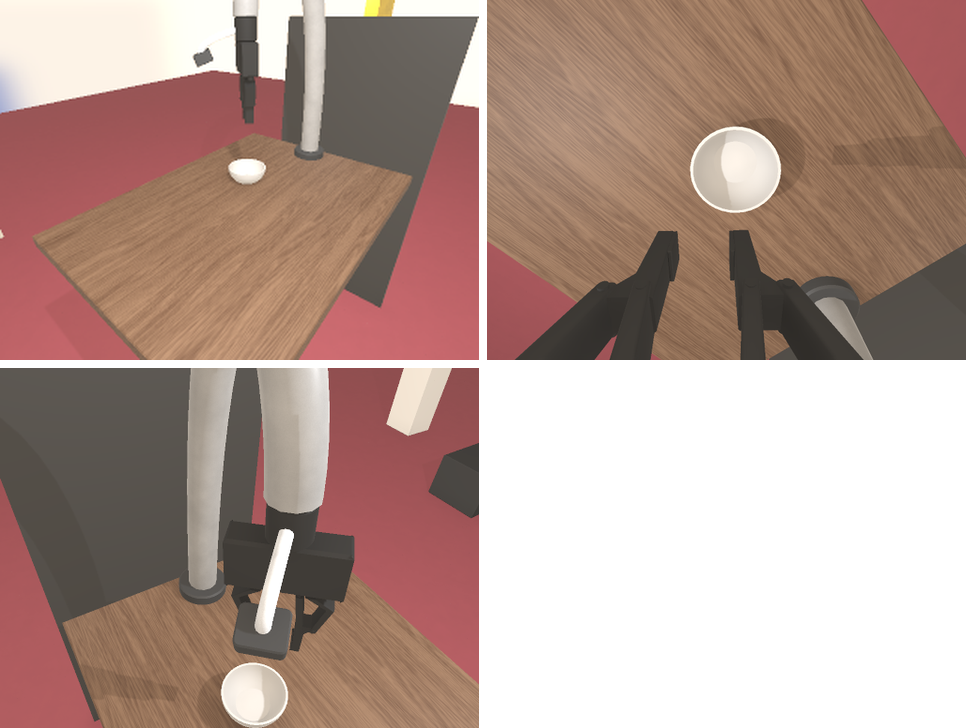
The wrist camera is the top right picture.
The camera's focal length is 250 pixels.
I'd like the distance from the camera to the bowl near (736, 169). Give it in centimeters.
30.8 centimeters.

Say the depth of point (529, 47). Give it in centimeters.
About 27.0 centimeters from the camera.

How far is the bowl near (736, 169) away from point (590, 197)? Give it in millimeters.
About 194 millimeters, straight-line.

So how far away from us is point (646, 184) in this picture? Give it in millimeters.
322 millimeters from the camera.

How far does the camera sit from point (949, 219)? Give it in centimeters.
Around 32.7 centimeters.

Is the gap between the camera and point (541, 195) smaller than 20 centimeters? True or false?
False.

